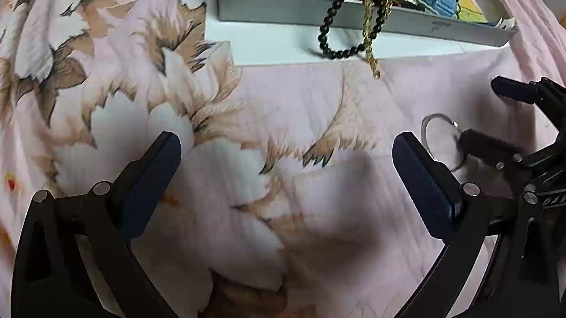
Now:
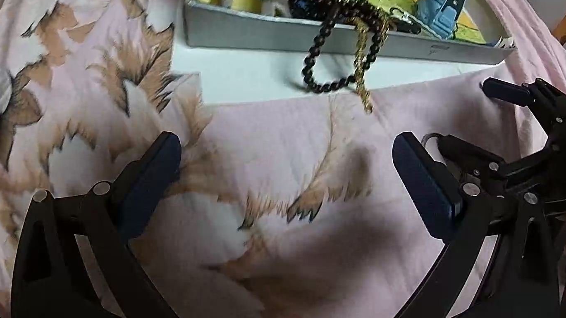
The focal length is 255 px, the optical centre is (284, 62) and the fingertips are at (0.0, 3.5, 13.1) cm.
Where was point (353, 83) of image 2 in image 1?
[362, 51]
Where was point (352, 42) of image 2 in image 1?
[360, 16]
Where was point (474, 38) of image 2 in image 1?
[477, 20]
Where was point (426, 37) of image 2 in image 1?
[428, 14]
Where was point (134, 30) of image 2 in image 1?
[171, 7]
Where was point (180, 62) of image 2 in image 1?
[212, 33]
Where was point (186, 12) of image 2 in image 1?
out of view
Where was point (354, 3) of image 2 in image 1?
out of view
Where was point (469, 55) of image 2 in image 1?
[471, 34]
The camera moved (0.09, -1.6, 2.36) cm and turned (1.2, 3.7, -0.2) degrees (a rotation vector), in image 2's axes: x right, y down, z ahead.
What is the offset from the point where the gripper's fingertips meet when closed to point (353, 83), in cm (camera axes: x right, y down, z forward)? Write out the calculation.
Match in image 1: (362, 51)
Lens distortion: small
Without the rotation = (362, 51) rotated by (-1.2, -3.7, 0.2) degrees = (344, 57)
Disparity in y = 57 - 83 = -26 px
Pixels from centre = 57 - 62 = -5 px
Depth = (focal length * move down - pixels from centre * move ahead) / disparity = (255 * (-1.6) - (-5) * 2.36) / (-26) = (-408 - (-11.8)) / (-26) = -396.2 / (-26) = 15.2 cm
Right of the camera ≈ 4.3 cm
Down from the camera ≈ 1.3 cm
Offset = (right, down, depth) - fingertips = (4.3, 1.3, 15.2) - (0.0, 3.5, 13.1) = (4.3, -2.2, 2.1) cm
Between the fingers? no
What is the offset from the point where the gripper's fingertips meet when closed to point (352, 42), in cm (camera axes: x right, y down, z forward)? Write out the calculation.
Match in image 1: (360, 16)
Lens distortion: small
Without the rotation = (360, 16) rotated by (-1.2, -3.7, 0.2) degrees = (342, 22)
Disparity in y = 22 - 42 = -20 px
Pixels from centre = 22 - 62 = -40 px
Depth = (focal length * move down - pixels from centre * move ahead) / disparity = (255 * (-1.6) - (-40) * 2.36) / (-20) = (-408 - (-94.4)) / (-20) = -313.6 / (-20) = 15.7 cm
Right of the camera = (x - centre x) * depth / focal length = (352 - 284) * 15.7 / 255 = 4.2 cm
Down from the camera = (y - centre y) * depth / focal length = (42 - 62) * 15.7 / 255 = -1.2 cm
Offset = (right, down, depth) - fingertips = (4.2, -1.2, 15.7) - (0.0, 3.5, 13.1) = (4.2, -4.7, 2.6) cm
Between the fingers? no
